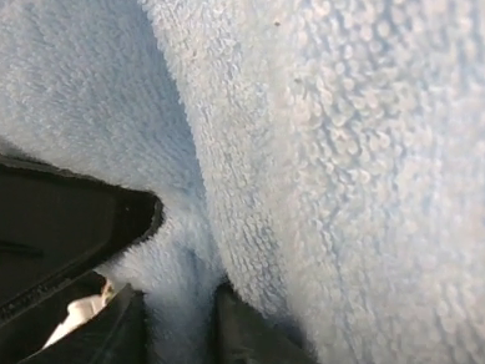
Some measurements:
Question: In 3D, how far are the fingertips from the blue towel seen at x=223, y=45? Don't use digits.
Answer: eight centimetres

